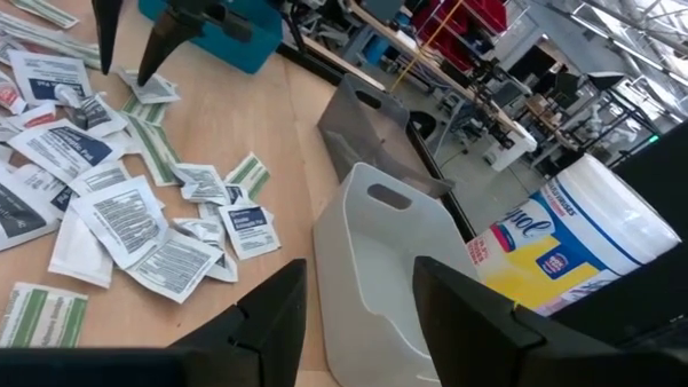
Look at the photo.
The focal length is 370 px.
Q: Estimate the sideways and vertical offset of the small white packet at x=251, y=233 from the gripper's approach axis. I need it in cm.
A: 7.4 cm left and 7.7 cm down.
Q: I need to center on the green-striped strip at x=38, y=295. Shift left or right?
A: Left.
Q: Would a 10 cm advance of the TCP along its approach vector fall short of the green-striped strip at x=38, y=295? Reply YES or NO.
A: NO.
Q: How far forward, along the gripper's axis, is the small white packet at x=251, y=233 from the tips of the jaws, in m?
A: Roughly 0.197 m.
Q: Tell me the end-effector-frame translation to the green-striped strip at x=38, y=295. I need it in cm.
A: 16.4 cm left, 5.7 cm down and 7.2 cm forward.
